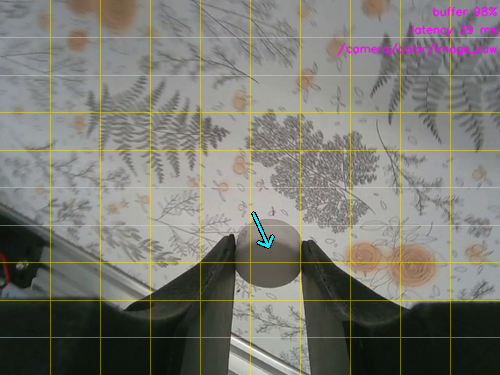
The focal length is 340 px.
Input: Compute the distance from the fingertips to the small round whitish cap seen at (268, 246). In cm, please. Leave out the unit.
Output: 1.5
